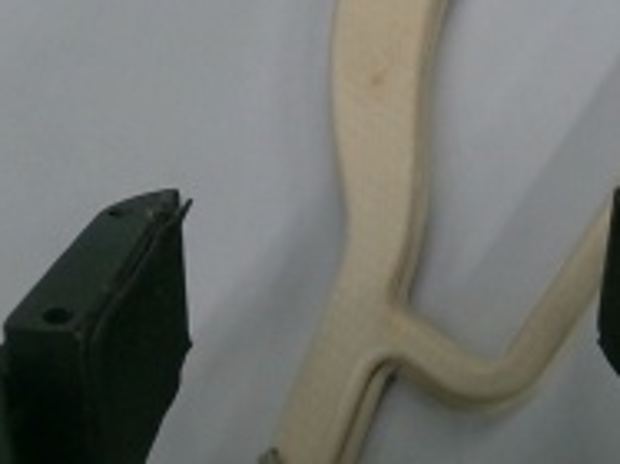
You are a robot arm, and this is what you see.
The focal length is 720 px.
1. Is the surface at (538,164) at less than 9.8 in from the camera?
Yes.
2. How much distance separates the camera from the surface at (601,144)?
Approximately 5.2 in.
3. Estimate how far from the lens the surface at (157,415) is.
Approximately 3.4 in.
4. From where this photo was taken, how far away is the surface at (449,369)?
Approximately 5.0 in.
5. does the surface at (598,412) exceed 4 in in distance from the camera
Yes.
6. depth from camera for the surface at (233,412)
Approximately 5.2 in.
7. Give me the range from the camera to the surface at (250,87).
Approximately 5.6 in.
